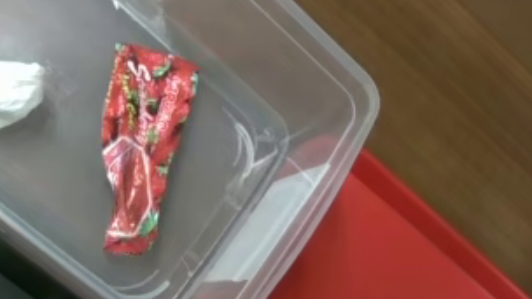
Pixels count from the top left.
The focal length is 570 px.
Measured across, the red wrapper comes to 44 mm.
In this image, the depth of the red wrapper is roughly 363 mm.
